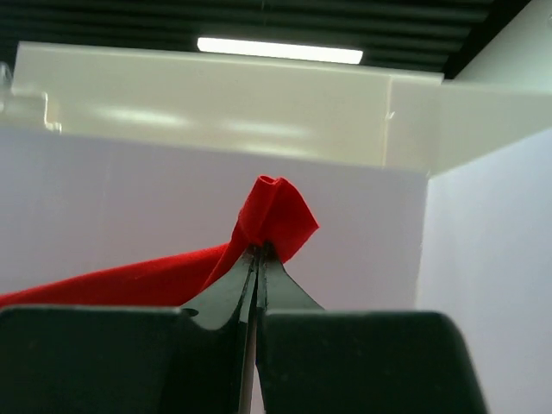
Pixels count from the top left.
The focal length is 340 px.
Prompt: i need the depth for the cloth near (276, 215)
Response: Approx. 6 inches

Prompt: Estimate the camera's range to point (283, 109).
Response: Approx. 36 inches

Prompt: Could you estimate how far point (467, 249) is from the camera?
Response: Approx. 24 inches

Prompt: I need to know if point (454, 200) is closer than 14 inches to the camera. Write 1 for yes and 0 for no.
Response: 0

